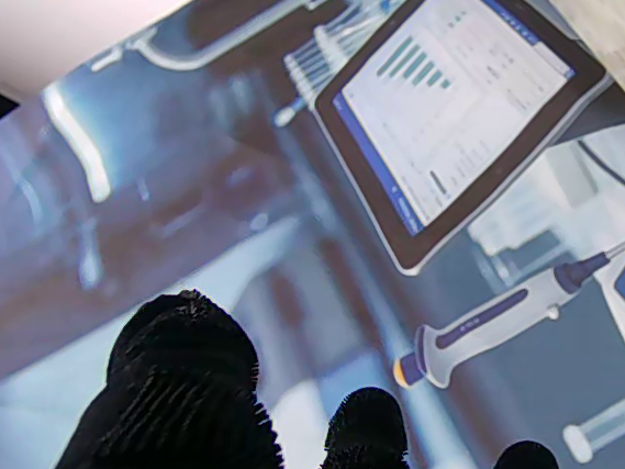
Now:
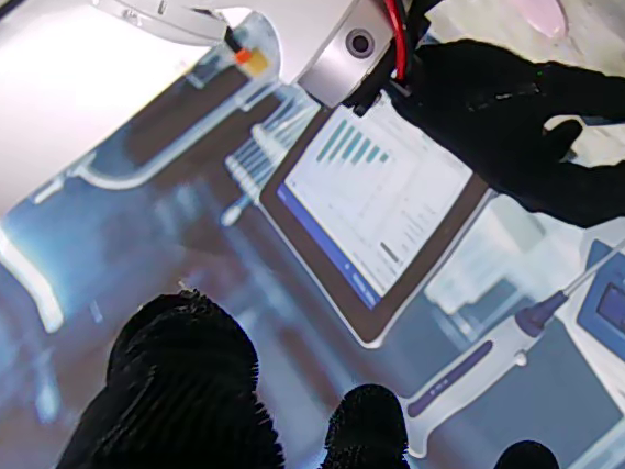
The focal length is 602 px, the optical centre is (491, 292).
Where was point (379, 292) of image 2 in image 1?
[423, 221]
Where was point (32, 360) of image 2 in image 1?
[78, 226]
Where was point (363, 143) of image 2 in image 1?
[425, 65]
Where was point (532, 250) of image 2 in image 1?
[581, 206]
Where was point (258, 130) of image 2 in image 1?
[321, 31]
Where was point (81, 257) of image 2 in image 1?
[133, 132]
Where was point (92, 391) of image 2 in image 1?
[133, 267]
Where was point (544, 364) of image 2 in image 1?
[575, 320]
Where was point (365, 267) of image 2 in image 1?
[412, 193]
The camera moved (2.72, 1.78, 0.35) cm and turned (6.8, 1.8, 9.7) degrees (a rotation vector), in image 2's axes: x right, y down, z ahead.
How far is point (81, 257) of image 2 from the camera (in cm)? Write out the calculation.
Match in image 1: (133, 132)
Lens distortion: small
With the camera's turn undone = (133, 132) rotated by (-6.8, -1.8, -9.7) degrees = (98, 267)
Disparity in x = 98 - 81 = 17 px
Pixels from centre = 98 - 491 = -393 px
Depth = (focal length * move right - pixels from centre * move ahead) / disparity = (602 * 2.72 - (-393) * 0.35) / 17 = (1637.44 - (-137.55)) / 17 = 1774.99 / 17 = 104.4 cm
